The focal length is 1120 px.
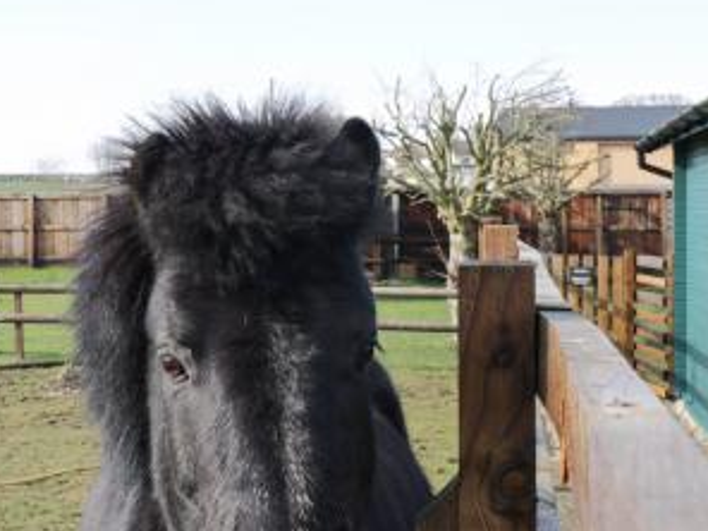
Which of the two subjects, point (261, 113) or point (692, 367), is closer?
point (261, 113)

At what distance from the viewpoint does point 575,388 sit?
135cm

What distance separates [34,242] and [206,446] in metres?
30.0

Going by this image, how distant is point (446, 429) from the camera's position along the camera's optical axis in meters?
10.6

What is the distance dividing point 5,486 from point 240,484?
283 inches

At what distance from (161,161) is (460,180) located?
2737 centimetres

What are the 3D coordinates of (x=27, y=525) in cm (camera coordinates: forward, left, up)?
(738, 220, -176)

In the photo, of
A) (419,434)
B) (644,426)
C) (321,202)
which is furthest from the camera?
(419,434)

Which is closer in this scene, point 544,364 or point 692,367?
point 544,364

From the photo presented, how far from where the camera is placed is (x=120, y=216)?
217 cm

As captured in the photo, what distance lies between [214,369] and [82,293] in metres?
0.51

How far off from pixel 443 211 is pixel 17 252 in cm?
1199

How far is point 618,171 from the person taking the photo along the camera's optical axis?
173 ft

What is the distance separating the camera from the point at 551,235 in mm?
30645

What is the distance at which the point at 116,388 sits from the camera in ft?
7.18

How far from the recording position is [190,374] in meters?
1.91

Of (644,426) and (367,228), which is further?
(367,228)

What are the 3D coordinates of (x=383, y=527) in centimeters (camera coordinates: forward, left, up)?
(238, -5, -54)

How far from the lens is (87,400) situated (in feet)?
7.37

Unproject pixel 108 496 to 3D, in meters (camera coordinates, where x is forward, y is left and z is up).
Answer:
(2.80, 0.62, -0.58)

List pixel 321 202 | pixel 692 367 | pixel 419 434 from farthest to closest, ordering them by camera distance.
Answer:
pixel 692 367, pixel 419 434, pixel 321 202

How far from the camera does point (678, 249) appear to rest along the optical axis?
14.1 metres

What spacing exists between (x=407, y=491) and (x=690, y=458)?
2.01 m
